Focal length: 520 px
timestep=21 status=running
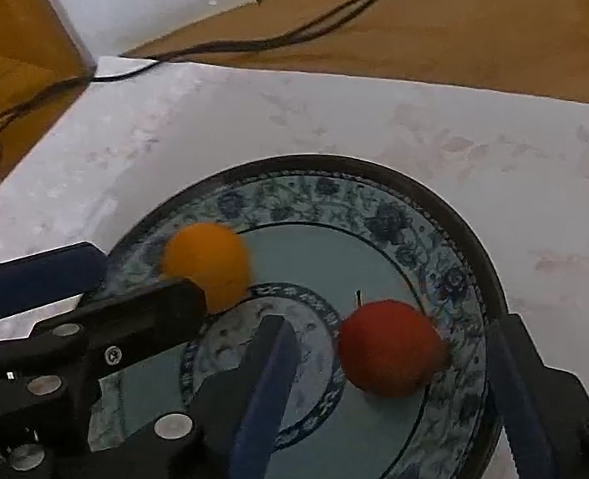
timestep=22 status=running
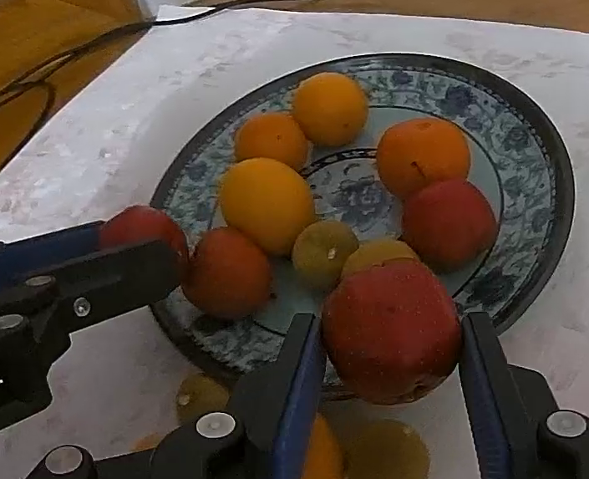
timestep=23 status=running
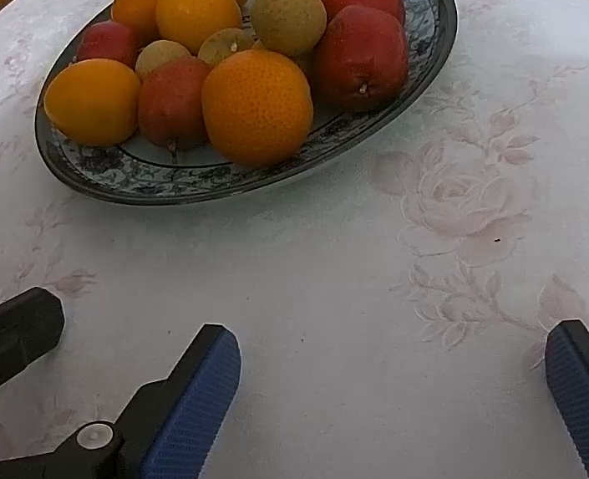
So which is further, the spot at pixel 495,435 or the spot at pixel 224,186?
I'd go with the spot at pixel 224,186.

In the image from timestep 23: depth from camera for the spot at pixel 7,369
Approximately 11.8 cm.

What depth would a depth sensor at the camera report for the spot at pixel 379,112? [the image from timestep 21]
25.5 cm or so.

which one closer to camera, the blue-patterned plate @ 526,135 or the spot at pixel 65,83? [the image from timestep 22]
The closer one is the blue-patterned plate @ 526,135.

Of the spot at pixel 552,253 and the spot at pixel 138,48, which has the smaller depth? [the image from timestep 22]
I'd say the spot at pixel 552,253.

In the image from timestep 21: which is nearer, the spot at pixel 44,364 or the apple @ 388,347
The spot at pixel 44,364, I think.

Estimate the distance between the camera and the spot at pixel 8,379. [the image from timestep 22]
The spot at pixel 8,379 sits about 8.7 cm away.

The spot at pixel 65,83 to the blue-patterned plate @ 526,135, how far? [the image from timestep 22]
I get 39.3 cm.

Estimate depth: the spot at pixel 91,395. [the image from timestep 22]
Around 19.5 cm.

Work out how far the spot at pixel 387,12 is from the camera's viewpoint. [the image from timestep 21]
Looks like 31.5 cm.

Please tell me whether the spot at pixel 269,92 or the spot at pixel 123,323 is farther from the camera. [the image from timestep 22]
the spot at pixel 269,92

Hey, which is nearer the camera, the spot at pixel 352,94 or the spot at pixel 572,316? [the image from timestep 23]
Going with the spot at pixel 572,316.

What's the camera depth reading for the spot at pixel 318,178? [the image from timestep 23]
Looks like 16.2 cm.

